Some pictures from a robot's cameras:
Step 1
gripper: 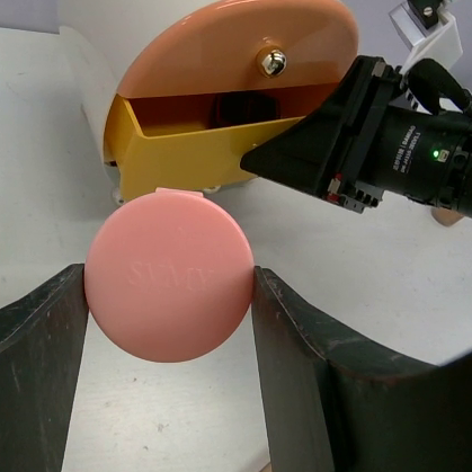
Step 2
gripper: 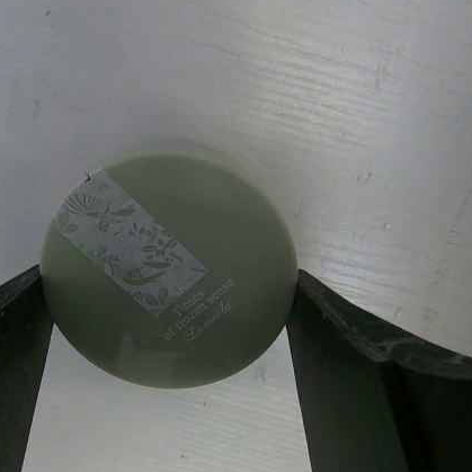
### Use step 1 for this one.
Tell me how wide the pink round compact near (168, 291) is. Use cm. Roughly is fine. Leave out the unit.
6

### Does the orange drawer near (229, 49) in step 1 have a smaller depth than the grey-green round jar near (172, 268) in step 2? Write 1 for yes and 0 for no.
0

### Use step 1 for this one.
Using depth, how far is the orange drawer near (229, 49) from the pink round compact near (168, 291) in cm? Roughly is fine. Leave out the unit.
22

